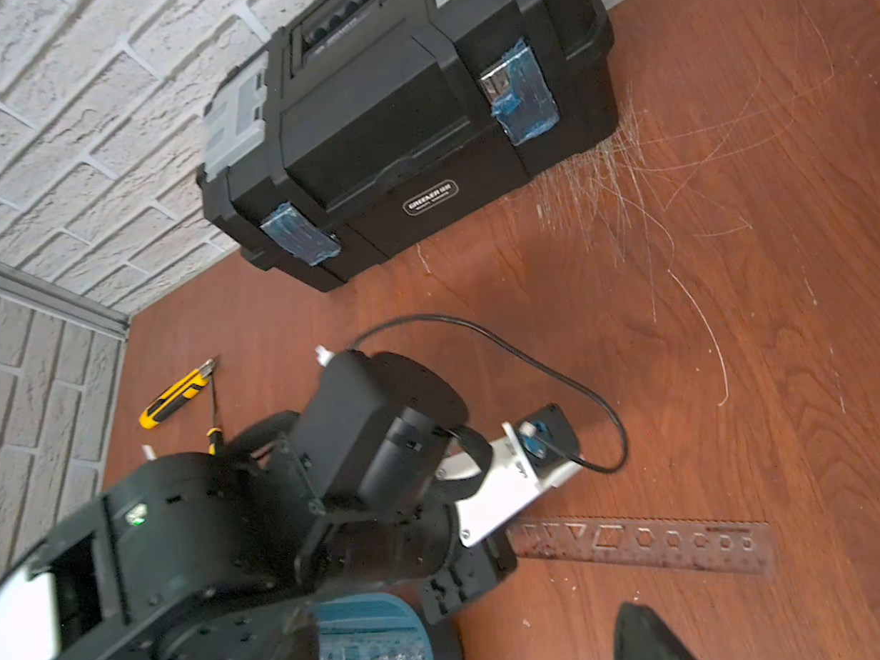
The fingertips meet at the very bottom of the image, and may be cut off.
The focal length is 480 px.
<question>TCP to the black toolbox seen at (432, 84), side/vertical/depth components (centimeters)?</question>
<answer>About 3.7 cm to the left, 10.4 cm up and 37.5 cm forward.</answer>
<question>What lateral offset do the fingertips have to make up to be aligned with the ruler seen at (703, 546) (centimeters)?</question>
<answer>Approximately 15.8 cm to the right.</answer>
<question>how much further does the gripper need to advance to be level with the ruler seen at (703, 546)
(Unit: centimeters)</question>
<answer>Around 18.6 cm to go.</answer>
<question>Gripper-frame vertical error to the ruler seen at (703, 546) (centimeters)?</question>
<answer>The up/down move of the end effector in its own frame that lines it up with the ruler seen at (703, 546) is 16.6 cm down.</answer>
